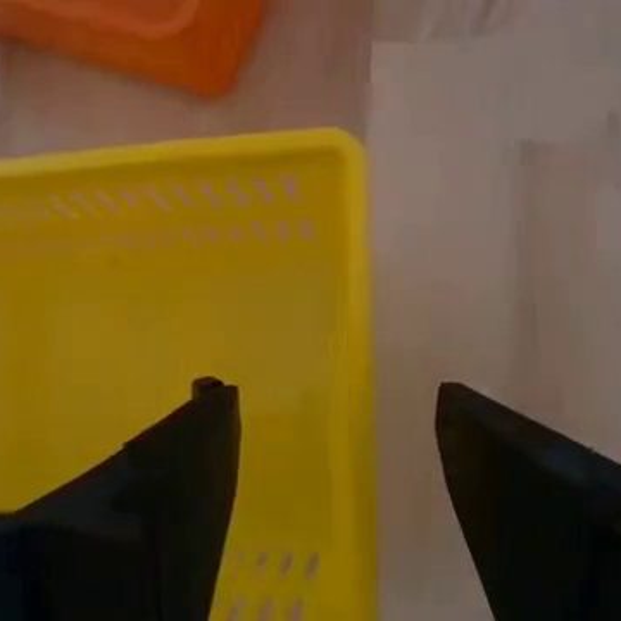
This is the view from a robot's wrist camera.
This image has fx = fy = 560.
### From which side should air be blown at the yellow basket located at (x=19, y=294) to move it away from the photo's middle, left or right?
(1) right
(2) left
1

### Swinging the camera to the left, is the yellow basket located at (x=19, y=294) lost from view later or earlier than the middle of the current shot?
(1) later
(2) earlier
1

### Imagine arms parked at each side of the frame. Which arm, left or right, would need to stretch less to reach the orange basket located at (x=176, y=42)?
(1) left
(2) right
1

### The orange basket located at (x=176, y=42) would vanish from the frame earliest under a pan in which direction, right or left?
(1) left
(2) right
2

